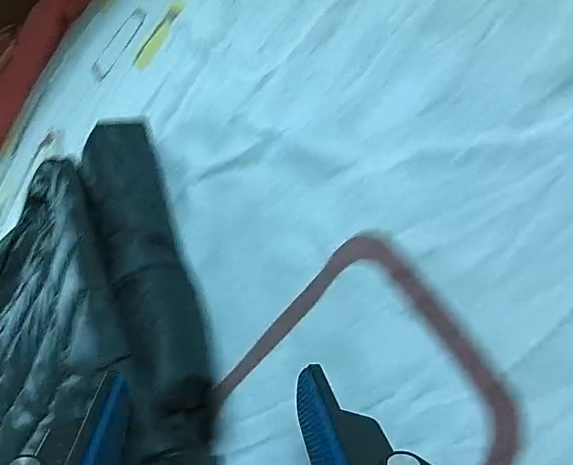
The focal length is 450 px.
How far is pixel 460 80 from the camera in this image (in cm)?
14.2

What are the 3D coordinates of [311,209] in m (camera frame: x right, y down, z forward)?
(0.010, -0.009, 0.177)

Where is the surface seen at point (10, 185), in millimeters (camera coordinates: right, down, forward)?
(-508, -99, 730)

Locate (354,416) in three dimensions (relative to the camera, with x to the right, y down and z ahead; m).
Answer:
(0.016, 0.039, 0.092)

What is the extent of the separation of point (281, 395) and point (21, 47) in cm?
145.9

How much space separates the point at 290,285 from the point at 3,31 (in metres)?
1.684

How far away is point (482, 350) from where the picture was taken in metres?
0.110

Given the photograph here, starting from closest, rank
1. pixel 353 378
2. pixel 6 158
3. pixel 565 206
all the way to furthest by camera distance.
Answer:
1. pixel 565 206
2. pixel 353 378
3. pixel 6 158

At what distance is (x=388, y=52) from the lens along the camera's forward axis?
0.174 m

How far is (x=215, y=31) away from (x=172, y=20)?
0.124m

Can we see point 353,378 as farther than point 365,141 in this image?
No

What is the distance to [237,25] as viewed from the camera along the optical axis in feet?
0.957

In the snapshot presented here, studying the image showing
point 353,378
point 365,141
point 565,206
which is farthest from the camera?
point 365,141

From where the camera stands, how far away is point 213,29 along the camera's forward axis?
320 millimetres

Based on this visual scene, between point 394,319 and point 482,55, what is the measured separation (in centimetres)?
9.5

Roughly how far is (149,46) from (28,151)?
446mm

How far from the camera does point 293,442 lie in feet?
0.437

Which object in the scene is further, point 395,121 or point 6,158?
point 6,158

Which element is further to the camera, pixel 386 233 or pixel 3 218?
pixel 3 218

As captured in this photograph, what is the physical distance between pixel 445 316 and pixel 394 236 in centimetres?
3.4

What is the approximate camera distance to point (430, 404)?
112 millimetres

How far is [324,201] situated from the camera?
6.85 inches

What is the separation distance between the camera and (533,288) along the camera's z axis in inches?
4.20
